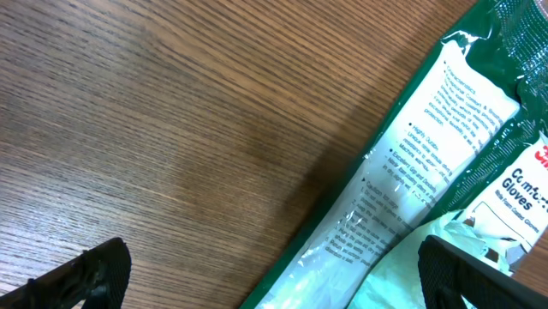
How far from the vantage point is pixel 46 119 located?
0.376 ft

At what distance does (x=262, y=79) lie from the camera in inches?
5.04

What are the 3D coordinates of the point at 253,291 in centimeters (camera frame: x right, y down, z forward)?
(-1.1, 7.2, 14.8)

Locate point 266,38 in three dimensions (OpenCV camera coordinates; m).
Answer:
(-0.004, -0.053, 0.125)

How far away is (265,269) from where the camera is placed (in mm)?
146

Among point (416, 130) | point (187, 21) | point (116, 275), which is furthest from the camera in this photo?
point (416, 130)

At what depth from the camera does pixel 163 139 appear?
0.409ft

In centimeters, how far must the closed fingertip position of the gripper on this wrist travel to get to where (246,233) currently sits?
4.8

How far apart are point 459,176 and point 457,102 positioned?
3.9 centimetres

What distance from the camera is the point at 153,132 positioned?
123 millimetres

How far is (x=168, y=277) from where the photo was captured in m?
0.138

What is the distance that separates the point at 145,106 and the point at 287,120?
0.210 feet

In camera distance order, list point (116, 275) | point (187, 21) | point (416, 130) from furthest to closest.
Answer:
point (416, 130)
point (187, 21)
point (116, 275)

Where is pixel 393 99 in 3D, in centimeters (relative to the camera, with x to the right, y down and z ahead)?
(6.1, -2.9, 14.2)

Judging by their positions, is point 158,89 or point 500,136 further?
point 500,136

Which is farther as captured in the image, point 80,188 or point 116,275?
point 80,188

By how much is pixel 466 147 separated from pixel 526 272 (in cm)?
11.3

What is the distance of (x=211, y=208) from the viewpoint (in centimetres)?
13.5

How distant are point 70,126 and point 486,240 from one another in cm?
21.9

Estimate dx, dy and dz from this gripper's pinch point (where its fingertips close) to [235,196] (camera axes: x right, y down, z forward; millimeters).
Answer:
(-19, -13, 41)

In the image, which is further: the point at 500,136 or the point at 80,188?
the point at 500,136

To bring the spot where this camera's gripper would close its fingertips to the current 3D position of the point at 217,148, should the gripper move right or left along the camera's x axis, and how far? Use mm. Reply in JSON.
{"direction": "left", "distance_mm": 26}

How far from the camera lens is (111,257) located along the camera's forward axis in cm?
8.3

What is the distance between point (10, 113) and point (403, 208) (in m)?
0.183

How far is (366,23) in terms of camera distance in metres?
0.132

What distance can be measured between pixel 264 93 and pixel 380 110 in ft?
0.198

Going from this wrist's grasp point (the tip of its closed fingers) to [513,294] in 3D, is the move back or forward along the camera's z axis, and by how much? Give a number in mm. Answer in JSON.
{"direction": "back", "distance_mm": 38}
